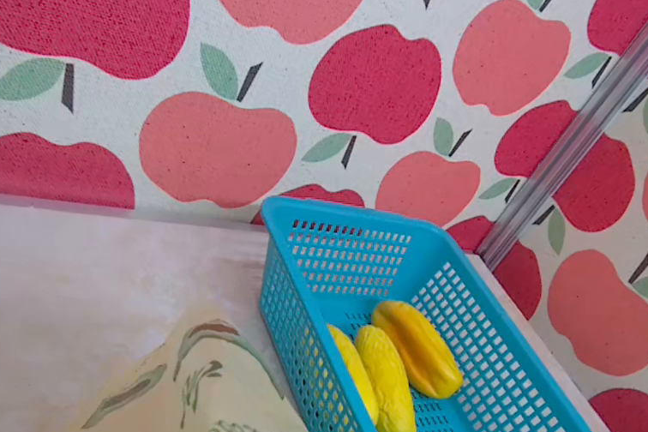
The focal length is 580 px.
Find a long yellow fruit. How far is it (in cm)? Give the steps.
Position in the image: (429, 363)
Opposite edges: (389, 300), (449, 397)
Span in pixels = √((449 − 389)² + (397 − 300)²) = 114 px
Real span ≈ 11.6 cm
Distance = focal length × real span ÷ span in pixels = 580 × 11.6 ÷ 114 = 59.0 cm
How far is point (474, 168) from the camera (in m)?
0.852
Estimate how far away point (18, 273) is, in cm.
48.6
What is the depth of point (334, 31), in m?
0.612
